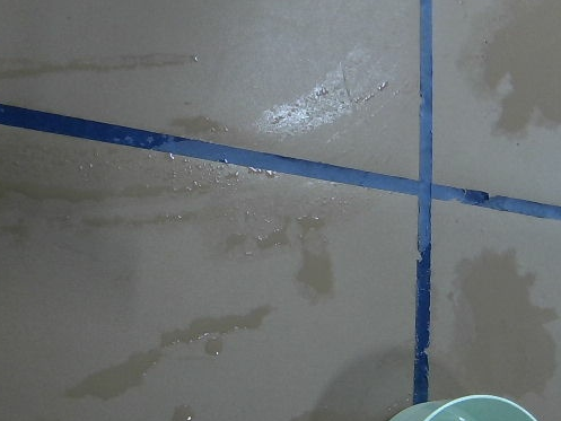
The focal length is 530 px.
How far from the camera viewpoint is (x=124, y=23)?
0.932ft

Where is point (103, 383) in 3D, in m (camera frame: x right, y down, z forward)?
(-0.087, 0.085, 0.250)

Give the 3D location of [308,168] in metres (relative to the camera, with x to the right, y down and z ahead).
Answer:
(0.017, -0.025, 0.313)

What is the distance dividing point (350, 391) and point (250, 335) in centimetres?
6.9

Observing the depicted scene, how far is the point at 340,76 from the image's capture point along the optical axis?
33.2 cm

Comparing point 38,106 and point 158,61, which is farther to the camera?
point 158,61

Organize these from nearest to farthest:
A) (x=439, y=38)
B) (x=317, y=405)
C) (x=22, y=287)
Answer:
(x=22, y=287) → (x=317, y=405) → (x=439, y=38)

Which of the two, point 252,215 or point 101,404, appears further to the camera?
point 252,215

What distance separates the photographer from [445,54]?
36.7 cm

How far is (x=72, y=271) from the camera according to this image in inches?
9.95

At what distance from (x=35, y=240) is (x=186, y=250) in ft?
0.244

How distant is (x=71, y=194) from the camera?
25.9 cm

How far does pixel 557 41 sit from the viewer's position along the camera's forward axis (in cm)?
41.2

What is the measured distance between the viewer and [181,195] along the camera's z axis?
28.0cm

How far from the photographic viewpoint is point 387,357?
0.312m

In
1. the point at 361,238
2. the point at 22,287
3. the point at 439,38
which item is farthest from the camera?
the point at 439,38

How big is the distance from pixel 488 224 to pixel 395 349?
11.0 cm

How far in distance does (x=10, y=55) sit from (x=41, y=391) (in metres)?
0.164

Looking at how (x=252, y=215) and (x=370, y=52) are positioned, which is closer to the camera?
(x=252, y=215)

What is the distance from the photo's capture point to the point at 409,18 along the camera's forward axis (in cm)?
36.1

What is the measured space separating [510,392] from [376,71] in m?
0.225

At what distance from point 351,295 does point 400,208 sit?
0.214 feet

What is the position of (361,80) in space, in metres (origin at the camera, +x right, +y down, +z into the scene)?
(0.051, -0.081, 0.338)
